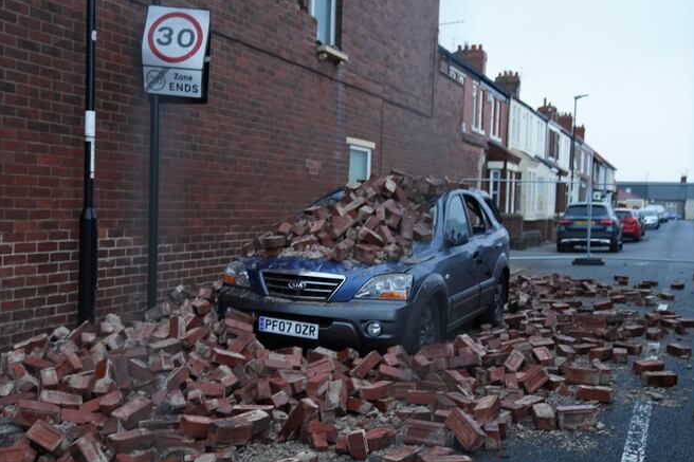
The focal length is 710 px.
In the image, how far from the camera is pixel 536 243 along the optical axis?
26196 mm

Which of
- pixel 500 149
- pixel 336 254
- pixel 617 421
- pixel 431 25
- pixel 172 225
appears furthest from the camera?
pixel 500 149

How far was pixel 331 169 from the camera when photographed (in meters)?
11.7

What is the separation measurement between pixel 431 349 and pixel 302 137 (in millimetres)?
5419

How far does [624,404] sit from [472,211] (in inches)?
127

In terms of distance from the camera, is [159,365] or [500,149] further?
[500,149]

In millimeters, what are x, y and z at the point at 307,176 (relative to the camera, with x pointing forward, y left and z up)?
(10879, 605, 837)

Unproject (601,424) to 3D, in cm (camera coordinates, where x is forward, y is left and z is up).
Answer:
(486, -173, -132)

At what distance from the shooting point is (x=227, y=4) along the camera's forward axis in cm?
881

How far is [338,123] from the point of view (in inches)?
462

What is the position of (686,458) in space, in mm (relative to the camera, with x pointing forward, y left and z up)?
(4265, -2026, -1359)

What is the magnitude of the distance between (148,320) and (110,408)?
9.15 feet

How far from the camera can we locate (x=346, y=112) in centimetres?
1204

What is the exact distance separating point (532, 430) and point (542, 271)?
11.9 m

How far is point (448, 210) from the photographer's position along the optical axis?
7205mm

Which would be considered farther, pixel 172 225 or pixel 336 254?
pixel 172 225

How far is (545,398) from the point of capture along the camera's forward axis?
18.0 feet

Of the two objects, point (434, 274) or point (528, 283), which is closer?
point (434, 274)

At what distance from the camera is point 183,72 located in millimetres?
7281

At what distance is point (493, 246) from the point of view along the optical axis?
8211 mm

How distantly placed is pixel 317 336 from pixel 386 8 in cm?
949

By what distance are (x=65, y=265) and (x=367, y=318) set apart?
2.90 metres

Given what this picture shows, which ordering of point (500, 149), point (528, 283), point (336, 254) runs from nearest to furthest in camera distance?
point (336, 254), point (528, 283), point (500, 149)
